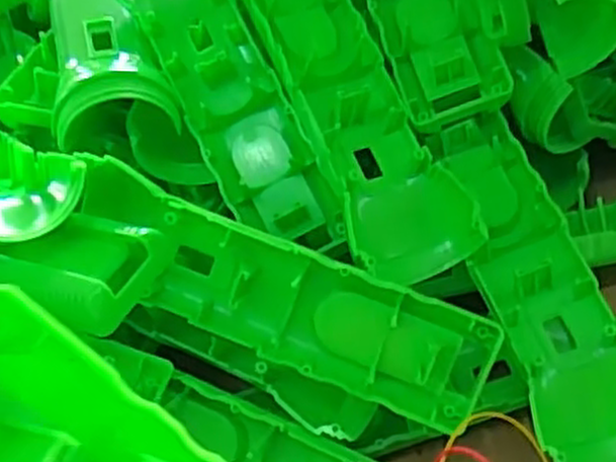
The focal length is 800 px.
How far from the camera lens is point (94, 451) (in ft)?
0.431

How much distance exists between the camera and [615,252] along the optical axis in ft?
1.084

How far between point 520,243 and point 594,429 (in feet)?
0.255

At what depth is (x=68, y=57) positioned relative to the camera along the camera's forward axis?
0.347 metres

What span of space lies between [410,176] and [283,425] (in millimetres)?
111

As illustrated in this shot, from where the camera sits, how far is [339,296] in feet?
0.944

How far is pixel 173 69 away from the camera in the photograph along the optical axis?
33.8cm

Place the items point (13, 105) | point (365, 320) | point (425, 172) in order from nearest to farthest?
point (365, 320)
point (425, 172)
point (13, 105)

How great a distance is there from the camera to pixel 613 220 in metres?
0.351

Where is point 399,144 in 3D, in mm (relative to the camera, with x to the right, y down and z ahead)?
(37, -35, 326)

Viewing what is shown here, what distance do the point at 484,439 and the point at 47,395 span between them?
232mm

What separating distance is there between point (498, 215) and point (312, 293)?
9.4 cm

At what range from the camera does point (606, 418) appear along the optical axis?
11.37 inches

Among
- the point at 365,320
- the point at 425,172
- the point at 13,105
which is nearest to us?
the point at 365,320

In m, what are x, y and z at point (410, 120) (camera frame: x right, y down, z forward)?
(0.041, -0.044, 0.322)

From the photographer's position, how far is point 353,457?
27.5cm

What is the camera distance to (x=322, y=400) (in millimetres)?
302

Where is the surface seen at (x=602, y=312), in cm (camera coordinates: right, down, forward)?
(11.2, 3.1, 30.4)

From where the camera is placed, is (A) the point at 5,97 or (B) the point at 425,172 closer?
(B) the point at 425,172

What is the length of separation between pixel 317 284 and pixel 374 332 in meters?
0.027

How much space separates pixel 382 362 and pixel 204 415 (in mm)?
69
